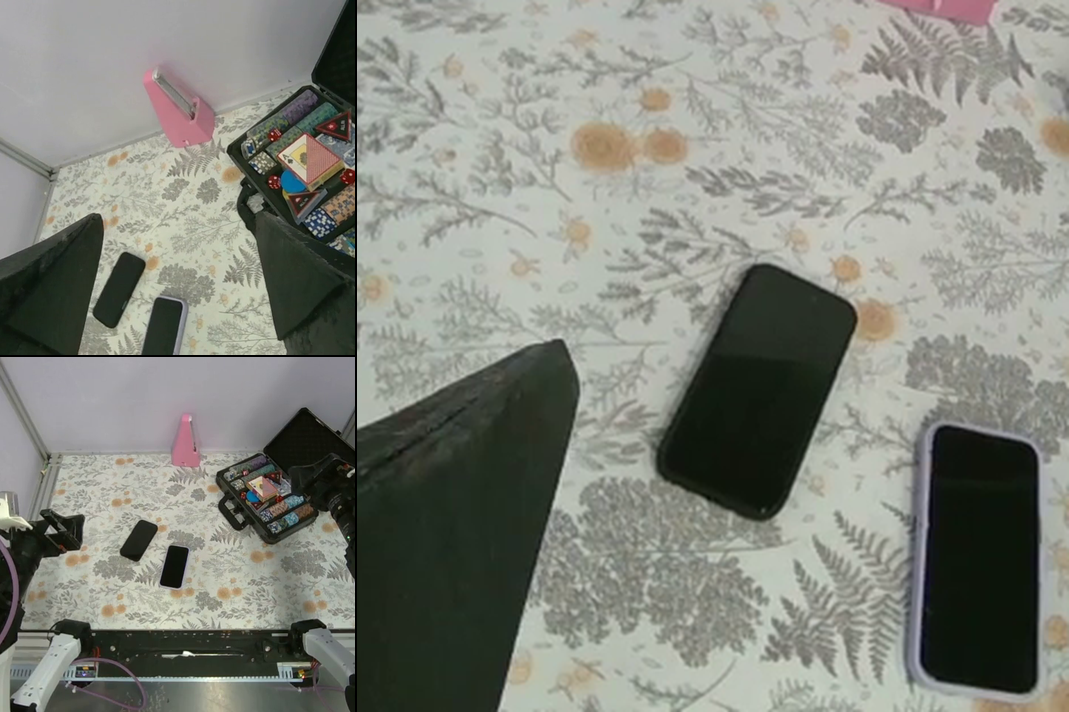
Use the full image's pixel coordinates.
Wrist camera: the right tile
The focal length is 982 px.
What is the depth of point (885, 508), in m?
0.559
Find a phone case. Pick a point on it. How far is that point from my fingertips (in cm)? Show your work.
Where the fingertips would meet: pixel (843, 359), depth: about 14.9 cm
Phone case: pixel (918, 579), depth: about 53.6 cm
Forward = object depth - fingertip depth = 53.6 - 14.9 = 38.7 cm
Right of the fingertips: about 3.5 cm
Down from the fingertips: about 16.9 cm
Straight-line distance = sqrt(forward^2 + right^2 + down^2) = sqrt(38.7^2 + 3.5^2 + 16.9^2) = 42.4 cm
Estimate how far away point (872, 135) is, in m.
0.706
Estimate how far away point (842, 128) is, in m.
0.700
